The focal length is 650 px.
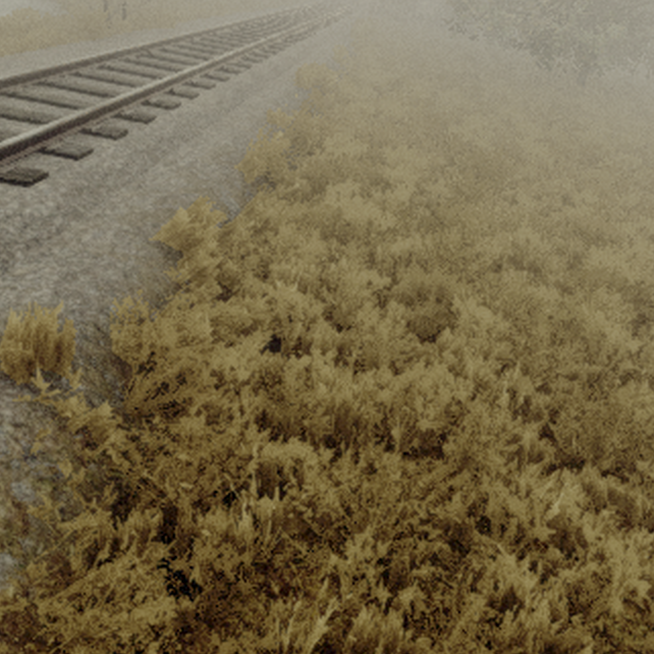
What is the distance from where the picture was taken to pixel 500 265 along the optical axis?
26.9ft

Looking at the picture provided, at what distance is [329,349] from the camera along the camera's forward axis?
5.54m

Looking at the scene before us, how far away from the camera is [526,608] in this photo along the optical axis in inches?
131

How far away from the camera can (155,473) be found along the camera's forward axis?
383 cm

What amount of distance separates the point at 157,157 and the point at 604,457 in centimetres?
616

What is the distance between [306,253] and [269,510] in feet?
11.7

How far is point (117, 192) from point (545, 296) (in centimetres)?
461

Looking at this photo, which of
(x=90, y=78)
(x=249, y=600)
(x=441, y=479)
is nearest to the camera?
(x=249, y=600)

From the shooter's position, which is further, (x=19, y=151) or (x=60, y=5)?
(x=60, y=5)

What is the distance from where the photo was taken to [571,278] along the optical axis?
22.4 ft

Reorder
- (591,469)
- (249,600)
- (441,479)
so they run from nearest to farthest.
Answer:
(249,600) → (441,479) → (591,469)

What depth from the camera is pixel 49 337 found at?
4202 millimetres

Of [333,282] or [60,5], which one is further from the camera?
[60,5]

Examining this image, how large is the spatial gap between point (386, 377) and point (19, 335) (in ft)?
7.88

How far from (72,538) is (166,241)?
313cm

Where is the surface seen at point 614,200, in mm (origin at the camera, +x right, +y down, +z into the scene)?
(4838, -2143, 10430)

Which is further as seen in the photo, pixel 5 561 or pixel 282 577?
pixel 282 577

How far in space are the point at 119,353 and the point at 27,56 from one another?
10032 millimetres

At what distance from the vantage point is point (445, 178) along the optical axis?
33.9ft

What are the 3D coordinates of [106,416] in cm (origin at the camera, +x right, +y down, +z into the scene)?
(-133, 52, 419)

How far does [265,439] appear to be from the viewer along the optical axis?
4.27 m

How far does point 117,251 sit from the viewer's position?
5.80 metres
